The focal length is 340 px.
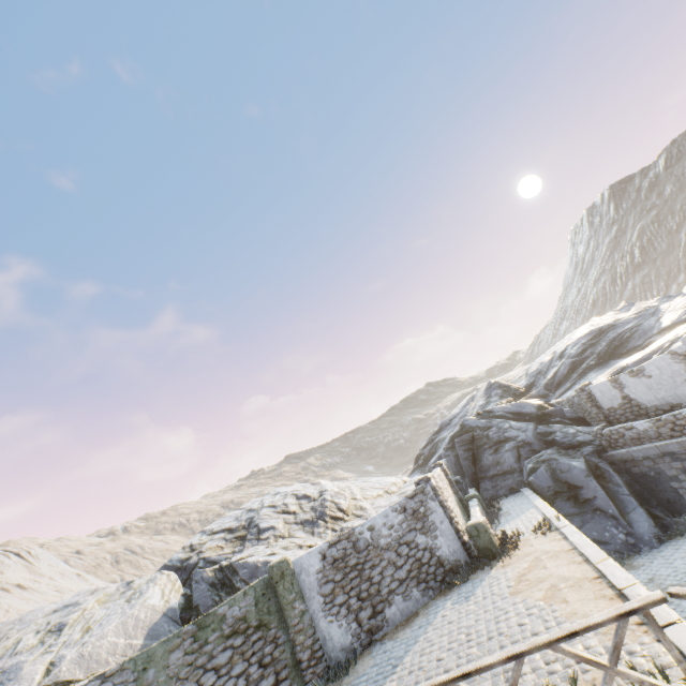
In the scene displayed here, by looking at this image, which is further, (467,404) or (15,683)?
(467,404)

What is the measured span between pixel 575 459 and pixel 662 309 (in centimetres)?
1735

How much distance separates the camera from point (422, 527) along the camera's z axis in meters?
12.1

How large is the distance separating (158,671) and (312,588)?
14.1 ft

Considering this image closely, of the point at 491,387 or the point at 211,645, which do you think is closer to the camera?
the point at 211,645

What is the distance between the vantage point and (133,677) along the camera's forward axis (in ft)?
28.8

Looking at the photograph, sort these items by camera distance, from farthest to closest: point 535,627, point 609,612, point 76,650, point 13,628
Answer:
point 13,628 > point 76,650 > point 535,627 > point 609,612

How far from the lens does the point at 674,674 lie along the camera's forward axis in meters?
4.63

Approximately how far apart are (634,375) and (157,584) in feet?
71.8

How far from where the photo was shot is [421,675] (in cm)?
746

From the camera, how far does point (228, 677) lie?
9141mm

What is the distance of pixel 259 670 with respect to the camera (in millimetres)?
9344

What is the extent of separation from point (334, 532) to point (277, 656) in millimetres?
7618

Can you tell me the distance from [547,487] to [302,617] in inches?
517

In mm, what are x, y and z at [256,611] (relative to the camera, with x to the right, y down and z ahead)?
(-2500, 7779, 9938)

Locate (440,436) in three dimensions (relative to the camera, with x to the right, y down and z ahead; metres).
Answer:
(8.59, 8.31, 30.38)

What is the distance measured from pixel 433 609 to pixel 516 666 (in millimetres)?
6802

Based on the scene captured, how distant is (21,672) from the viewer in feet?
32.3

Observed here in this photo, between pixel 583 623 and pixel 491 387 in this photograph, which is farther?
pixel 491 387

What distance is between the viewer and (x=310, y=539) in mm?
16453

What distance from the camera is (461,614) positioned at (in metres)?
9.10

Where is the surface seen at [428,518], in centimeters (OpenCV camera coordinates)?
(305, 627, 1227)

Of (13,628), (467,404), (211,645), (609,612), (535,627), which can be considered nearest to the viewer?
(609,612)
